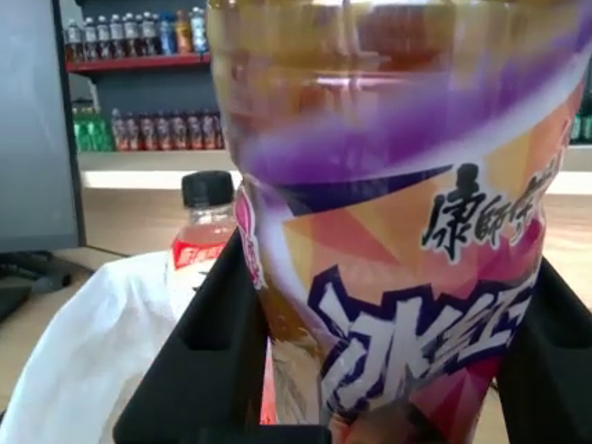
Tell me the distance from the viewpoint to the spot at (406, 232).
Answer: 2.6 in
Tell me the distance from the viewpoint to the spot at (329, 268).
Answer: 2.8 in
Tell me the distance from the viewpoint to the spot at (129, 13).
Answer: 68.3 in
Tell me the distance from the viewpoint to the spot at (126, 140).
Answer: 70.4 in
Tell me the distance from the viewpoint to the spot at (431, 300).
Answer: 2.8 in
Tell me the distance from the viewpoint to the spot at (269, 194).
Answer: 2.8 in
